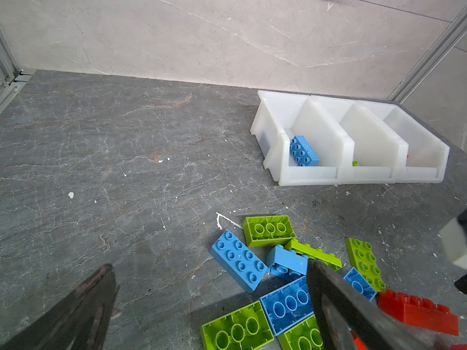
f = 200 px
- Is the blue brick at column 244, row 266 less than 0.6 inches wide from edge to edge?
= nope
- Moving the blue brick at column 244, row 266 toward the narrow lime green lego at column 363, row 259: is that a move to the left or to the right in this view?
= right
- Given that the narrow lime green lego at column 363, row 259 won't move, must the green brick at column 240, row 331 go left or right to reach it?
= right
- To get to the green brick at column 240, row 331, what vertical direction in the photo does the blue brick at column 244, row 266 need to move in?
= down
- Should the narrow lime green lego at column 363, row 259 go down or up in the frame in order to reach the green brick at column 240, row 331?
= down
